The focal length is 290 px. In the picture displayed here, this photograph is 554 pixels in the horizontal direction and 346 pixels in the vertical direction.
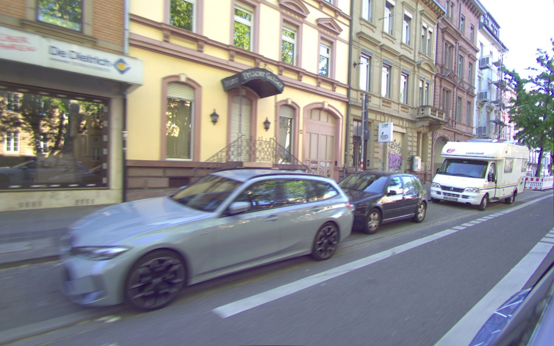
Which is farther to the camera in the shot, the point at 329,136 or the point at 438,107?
the point at 438,107

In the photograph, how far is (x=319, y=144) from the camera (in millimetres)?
14703

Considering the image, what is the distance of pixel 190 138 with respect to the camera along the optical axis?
34.5 feet

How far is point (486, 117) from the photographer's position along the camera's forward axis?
30.5 metres

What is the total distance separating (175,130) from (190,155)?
102cm

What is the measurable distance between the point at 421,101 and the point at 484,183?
38.3 feet

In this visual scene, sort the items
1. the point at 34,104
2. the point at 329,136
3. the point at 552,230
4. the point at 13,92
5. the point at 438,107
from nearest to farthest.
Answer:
the point at 552,230, the point at 13,92, the point at 34,104, the point at 329,136, the point at 438,107

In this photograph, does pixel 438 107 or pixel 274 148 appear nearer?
pixel 274 148

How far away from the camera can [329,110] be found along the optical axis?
49.4 ft

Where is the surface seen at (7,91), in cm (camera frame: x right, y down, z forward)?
(-715, -202, 770)

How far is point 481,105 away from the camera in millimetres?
29738

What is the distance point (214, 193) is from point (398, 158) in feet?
56.8

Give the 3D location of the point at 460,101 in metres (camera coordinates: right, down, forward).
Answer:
(17.37, -6.13, 26.53)

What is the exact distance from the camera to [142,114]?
9.07m

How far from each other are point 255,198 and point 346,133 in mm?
11109

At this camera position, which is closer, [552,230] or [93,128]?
[552,230]

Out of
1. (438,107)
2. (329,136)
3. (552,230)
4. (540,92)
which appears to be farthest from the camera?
(540,92)

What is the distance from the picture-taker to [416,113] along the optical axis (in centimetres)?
2006

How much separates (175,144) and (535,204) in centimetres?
1587

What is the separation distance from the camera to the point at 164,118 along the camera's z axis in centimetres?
947

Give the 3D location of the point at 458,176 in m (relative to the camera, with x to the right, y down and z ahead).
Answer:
(7.61, 0.26, 11.76)

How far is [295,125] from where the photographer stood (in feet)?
43.6

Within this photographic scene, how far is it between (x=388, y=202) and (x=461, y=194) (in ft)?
21.3
